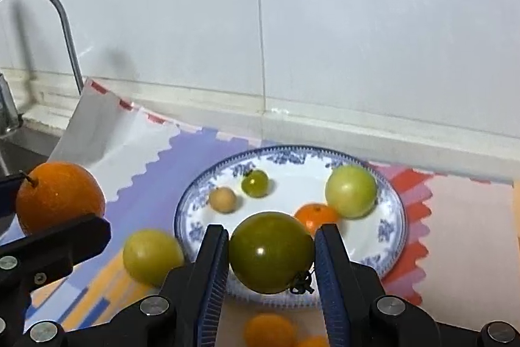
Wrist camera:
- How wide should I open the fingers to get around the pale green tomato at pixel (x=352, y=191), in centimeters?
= 5.0
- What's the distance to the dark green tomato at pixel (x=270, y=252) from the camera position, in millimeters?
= 110
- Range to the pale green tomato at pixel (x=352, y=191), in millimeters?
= 331
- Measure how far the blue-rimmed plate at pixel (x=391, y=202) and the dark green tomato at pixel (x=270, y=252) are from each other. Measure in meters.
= 0.270
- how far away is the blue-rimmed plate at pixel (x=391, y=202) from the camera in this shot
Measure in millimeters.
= 351
